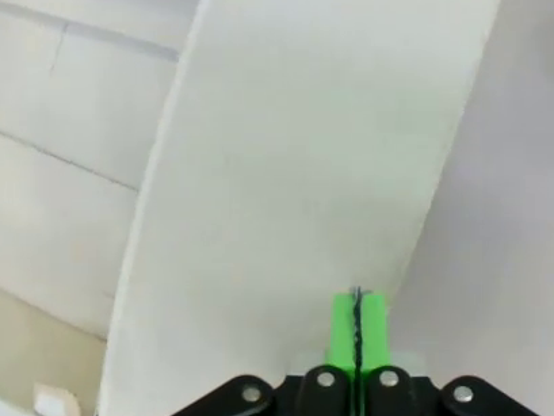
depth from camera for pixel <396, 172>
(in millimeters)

~175 mm

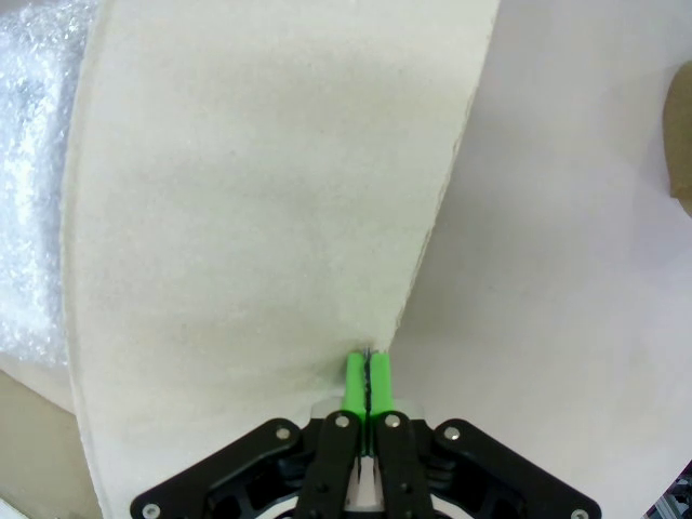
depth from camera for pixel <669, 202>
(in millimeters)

~168 mm

